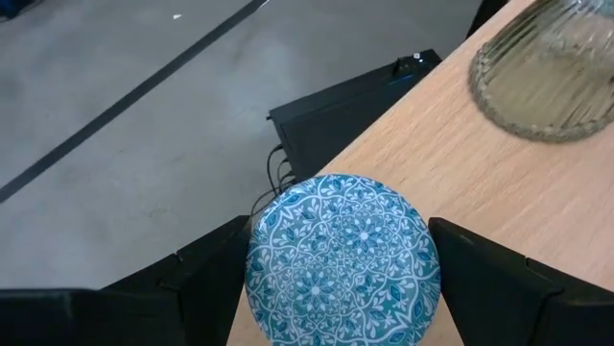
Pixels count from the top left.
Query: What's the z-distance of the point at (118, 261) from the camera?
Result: 1.158 m.
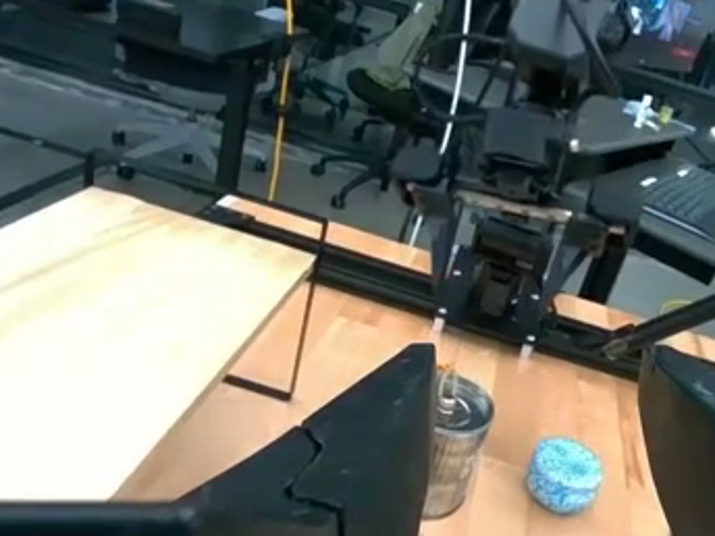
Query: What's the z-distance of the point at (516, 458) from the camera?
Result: 0.608 m.
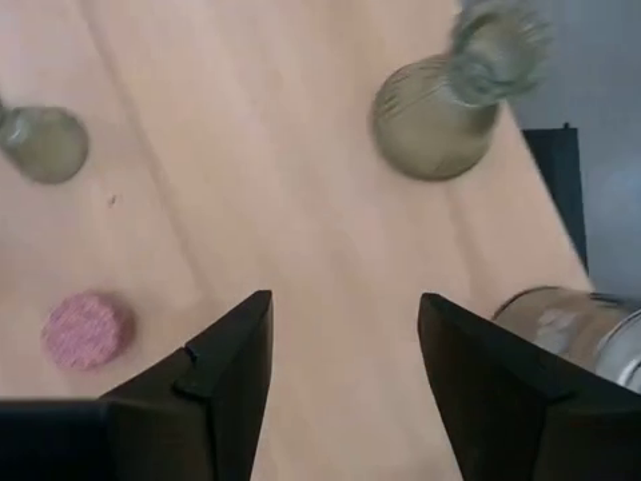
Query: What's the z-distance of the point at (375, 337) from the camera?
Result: 0.240 m.
